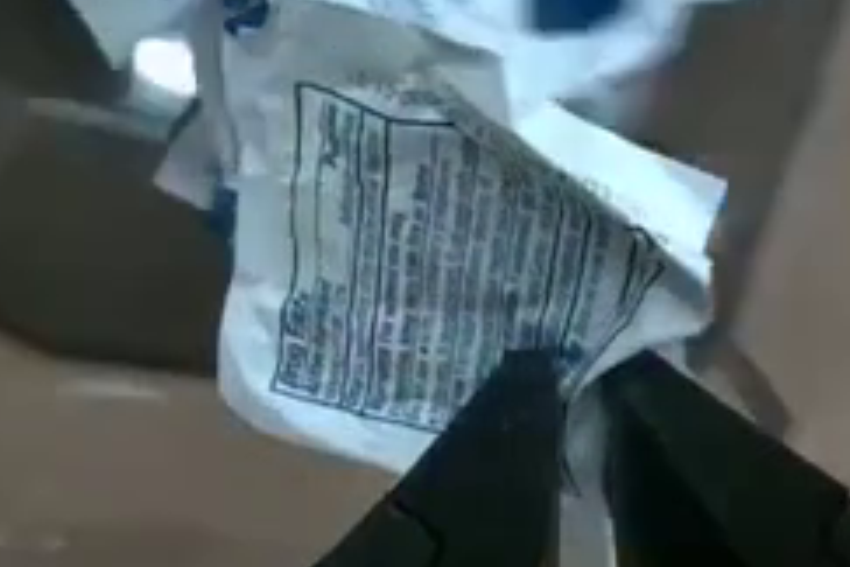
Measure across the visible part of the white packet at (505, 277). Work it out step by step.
Actual size ≈ 4.5 cm
Edges: (238, 201), (692, 331)
Size in the image = √((692 − 238)² + (331 − 201)²) = 472 px
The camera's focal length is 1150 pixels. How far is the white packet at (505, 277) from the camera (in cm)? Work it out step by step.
Distance from the camera = focal length × actual size ÷ size in the image = 1150 × 4.5 ÷ 472 = 11.0 cm
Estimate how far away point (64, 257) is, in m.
0.166
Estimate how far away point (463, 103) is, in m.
0.104
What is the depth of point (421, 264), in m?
0.109
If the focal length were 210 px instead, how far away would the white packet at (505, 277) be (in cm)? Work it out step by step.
Distance from the camera = focal length × actual size ÷ size in the image = 210 × 4.5 ÷ 472 = 2.0 cm
